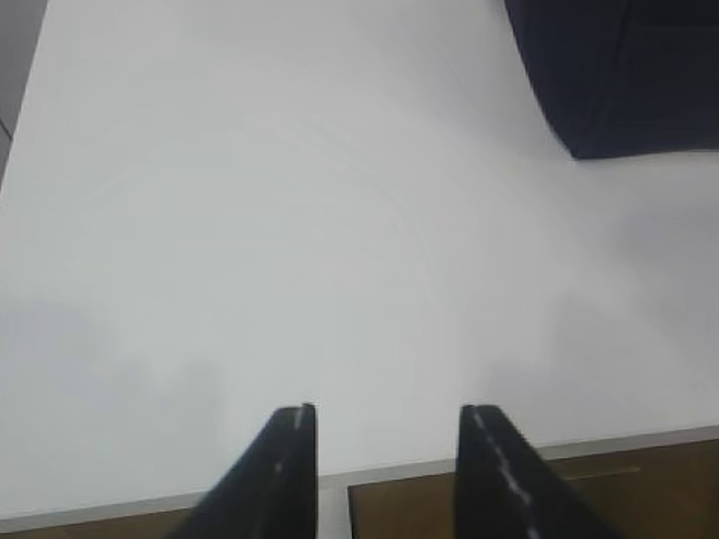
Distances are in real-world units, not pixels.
spatial distance the point at (290,102) to the point at (683,98) - 9.1 inches
the point at (84,107) depth (from camera) - 19.3 inches
the point at (409,331) z-depth - 14.7 inches
real distance the point at (506,99) to the point at (84,107) - 10.6 inches
sensor-to-point at (290,102) distance - 18.9 inches
the point at (526,107) depth value - 18.2 inches
the point at (506,99) to the point at (291,285) depth separation - 2.9 inches
